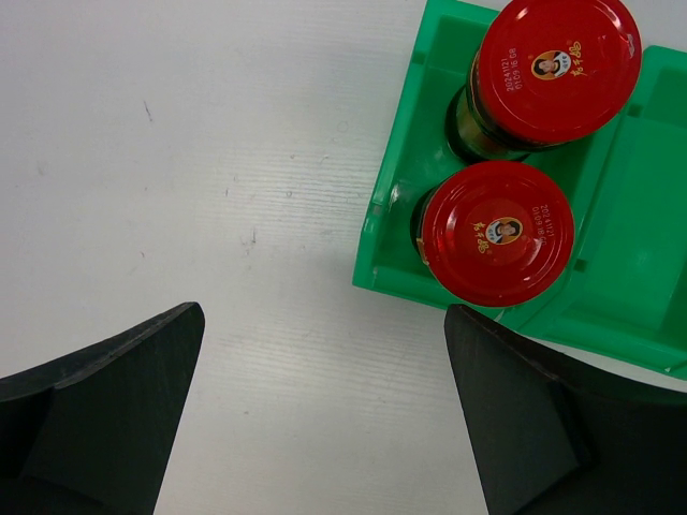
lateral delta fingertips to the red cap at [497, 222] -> Right 7.5cm.
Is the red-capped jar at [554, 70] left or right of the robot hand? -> Right.
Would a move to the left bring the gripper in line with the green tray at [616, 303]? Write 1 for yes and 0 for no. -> 0
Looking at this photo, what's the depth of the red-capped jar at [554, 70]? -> Approximately 17.5cm.
